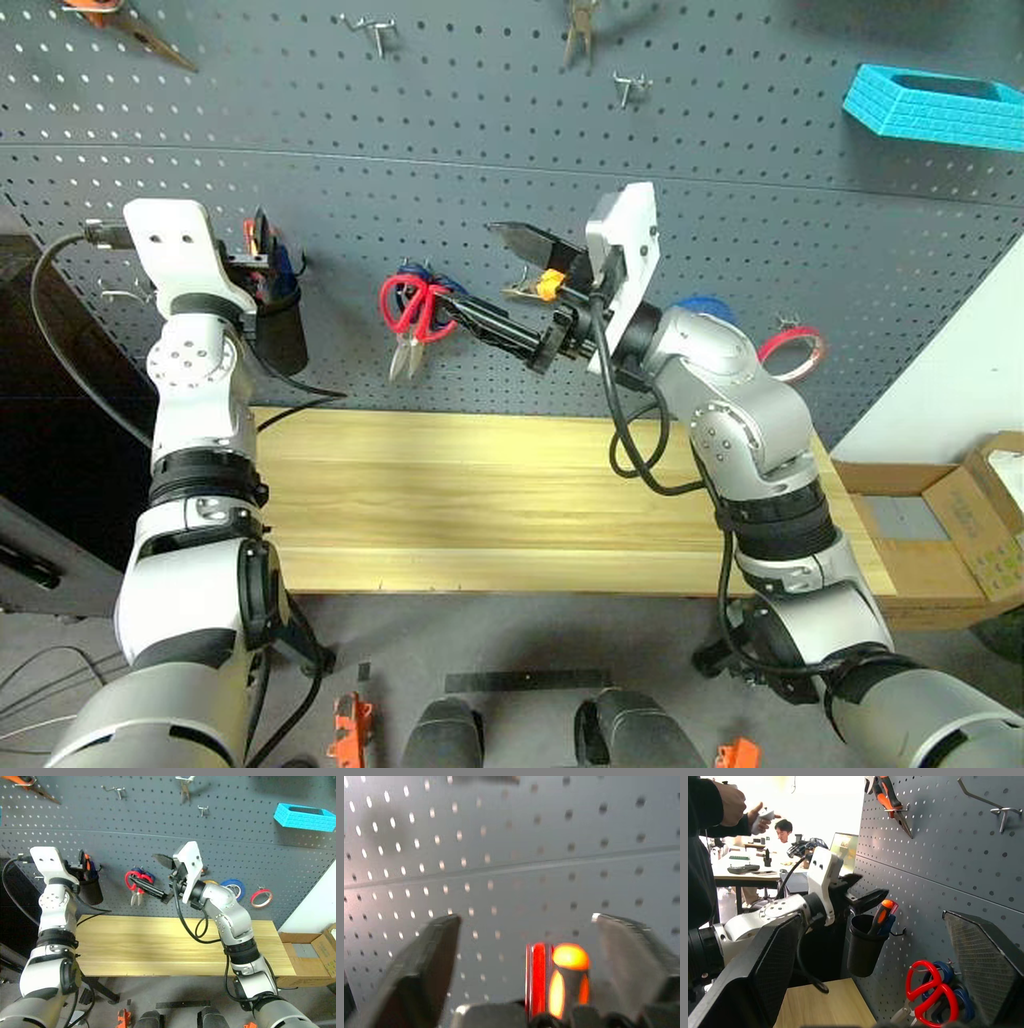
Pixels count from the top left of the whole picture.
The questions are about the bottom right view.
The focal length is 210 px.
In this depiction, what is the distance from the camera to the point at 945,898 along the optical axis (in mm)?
313

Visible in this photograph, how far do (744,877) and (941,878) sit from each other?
1.142m

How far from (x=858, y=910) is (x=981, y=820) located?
0.666 feet

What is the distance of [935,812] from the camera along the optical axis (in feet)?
1.072

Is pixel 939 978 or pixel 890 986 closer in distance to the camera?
pixel 939 978

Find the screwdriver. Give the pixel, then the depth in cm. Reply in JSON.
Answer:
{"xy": [881, 914], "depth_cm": 39.1}

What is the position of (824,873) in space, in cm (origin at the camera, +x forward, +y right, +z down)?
(28.5, -3.9, -3.9)

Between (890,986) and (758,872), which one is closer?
(890,986)

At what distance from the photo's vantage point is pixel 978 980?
0.253 ft

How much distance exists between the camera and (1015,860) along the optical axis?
0.738ft

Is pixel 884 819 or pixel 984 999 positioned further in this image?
pixel 884 819

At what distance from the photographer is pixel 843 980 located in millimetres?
646

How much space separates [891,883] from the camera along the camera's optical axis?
0.453 m

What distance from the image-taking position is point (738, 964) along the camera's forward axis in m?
0.063

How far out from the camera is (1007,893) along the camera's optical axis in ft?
0.764

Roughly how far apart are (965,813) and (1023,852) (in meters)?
0.096

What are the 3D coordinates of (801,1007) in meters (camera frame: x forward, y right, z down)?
(0.530, -0.133, 0.272)

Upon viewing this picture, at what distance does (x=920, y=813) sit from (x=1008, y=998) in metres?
0.355
